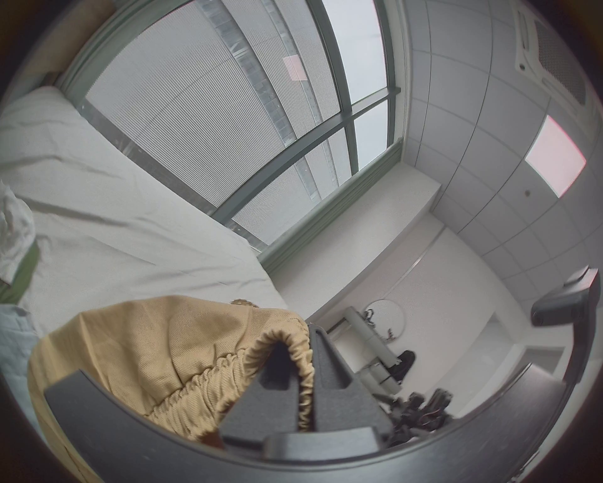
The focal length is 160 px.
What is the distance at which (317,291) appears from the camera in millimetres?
1977

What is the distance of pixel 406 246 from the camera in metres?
2.503

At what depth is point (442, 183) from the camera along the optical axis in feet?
6.166

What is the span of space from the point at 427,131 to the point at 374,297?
2.513 m

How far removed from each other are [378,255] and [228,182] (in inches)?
73.57

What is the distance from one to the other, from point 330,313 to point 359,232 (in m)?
1.338

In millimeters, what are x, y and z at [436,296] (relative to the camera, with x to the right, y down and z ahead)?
(2164, 877, 2077)

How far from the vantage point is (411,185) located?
83.26 inches

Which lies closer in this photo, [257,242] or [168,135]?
[168,135]

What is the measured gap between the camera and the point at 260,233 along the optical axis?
1768 millimetres

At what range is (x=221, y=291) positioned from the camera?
0.654 metres

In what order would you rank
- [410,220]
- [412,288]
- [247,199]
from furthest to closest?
[412,288] > [410,220] > [247,199]

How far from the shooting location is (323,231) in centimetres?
225.2

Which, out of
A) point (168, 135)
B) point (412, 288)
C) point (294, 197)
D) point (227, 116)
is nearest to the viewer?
point (168, 135)

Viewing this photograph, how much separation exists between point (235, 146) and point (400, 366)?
307.6 cm

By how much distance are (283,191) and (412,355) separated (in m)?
2.690

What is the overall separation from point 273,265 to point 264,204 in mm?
844

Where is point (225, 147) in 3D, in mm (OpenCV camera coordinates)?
(-571, -700, 1040)

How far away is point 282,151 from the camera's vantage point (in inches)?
53.87

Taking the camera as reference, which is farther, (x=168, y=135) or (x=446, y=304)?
(x=446, y=304)

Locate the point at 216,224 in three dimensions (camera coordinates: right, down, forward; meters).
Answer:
(-0.670, -0.139, 1.184)

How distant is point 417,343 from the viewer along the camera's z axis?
190.4 cm

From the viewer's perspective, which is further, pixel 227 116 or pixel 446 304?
pixel 446 304
